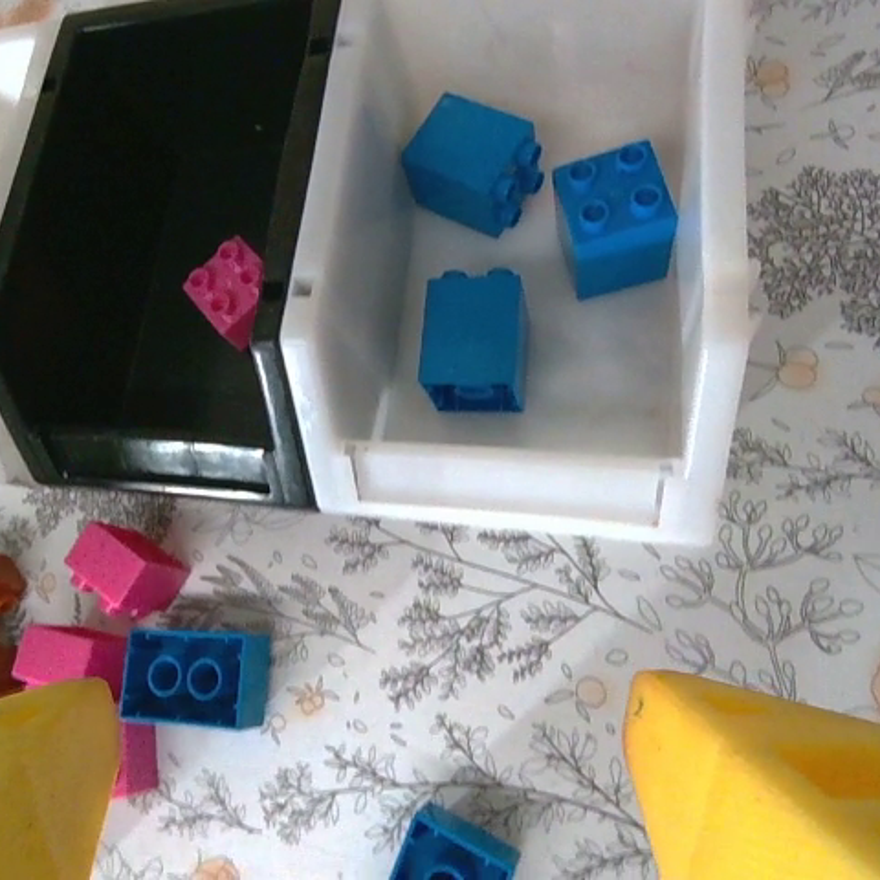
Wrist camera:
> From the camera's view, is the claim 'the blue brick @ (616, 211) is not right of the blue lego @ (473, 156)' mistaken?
yes
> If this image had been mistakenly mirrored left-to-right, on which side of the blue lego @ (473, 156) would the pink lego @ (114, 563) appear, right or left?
right
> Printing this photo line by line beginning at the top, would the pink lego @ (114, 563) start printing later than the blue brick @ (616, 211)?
yes
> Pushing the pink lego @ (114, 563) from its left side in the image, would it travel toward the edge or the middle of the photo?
the middle
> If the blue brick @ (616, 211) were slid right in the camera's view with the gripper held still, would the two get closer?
no
